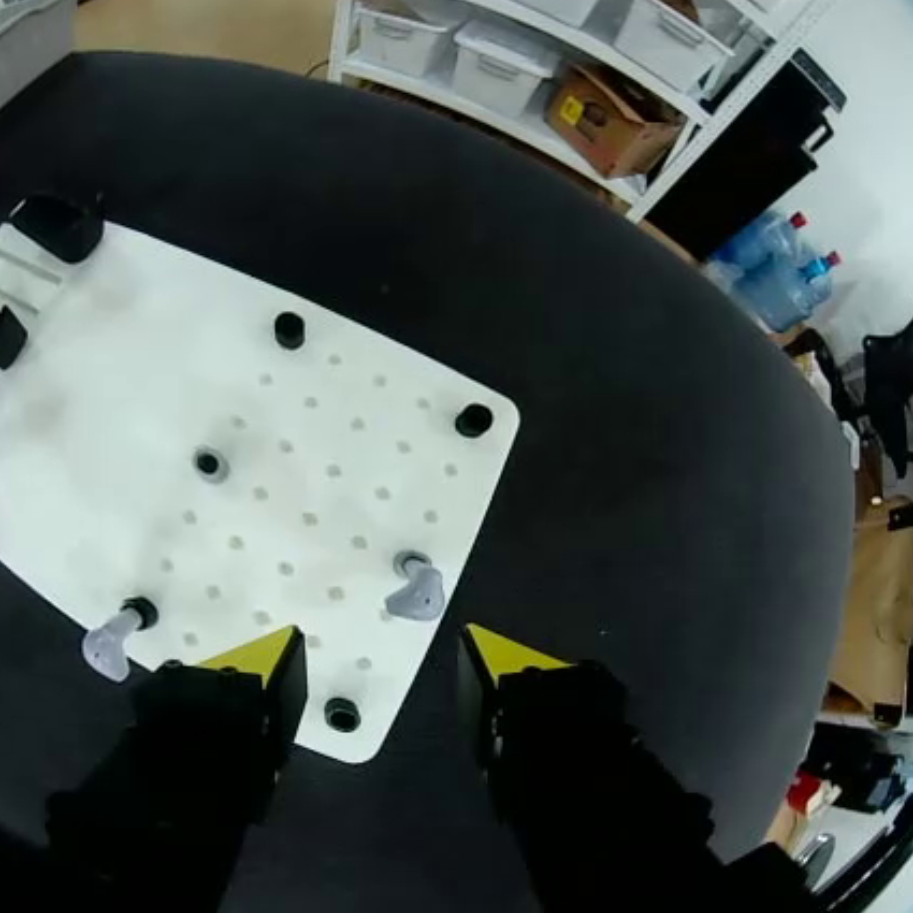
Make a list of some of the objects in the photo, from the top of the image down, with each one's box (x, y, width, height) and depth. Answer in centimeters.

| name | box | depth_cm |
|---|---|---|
| cardboard box | [548, 64, 137, 114] | 93.2 |
| gray plastic knob | [385, 552, 62, 69] | 12.7 |

